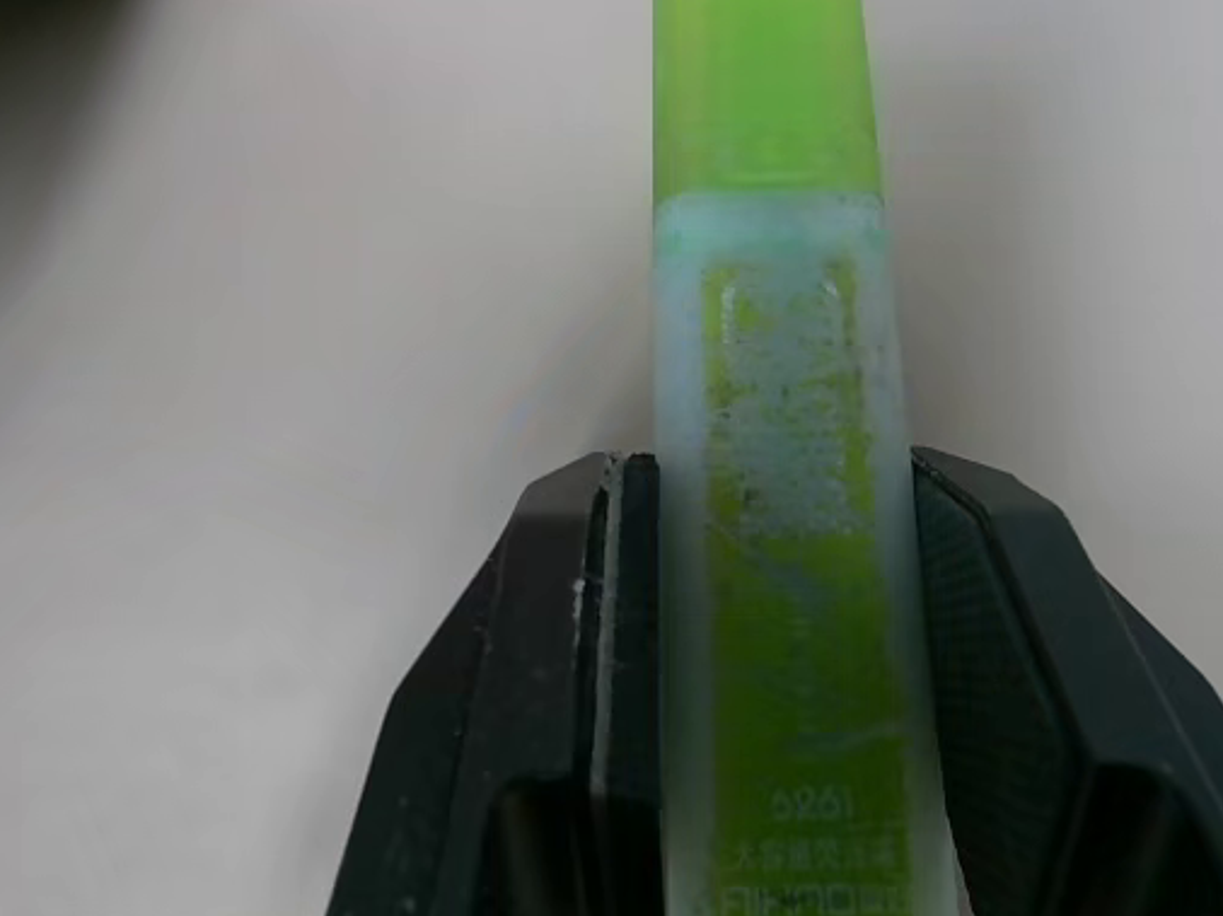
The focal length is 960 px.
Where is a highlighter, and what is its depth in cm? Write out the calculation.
Location: (784, 458)
Opposite edges: (662, 464), (910, 452)
Apparent size = √((910 - 662)² + (464 - 452)²) = 248 px
Actual size ≈ 2.2 cm
Depth = focal length × actual size / apparent size = 960 × 2.2 / 248 = 8.5 cm
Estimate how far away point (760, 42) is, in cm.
9.6
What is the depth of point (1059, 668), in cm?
6.1
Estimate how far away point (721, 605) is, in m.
0.079
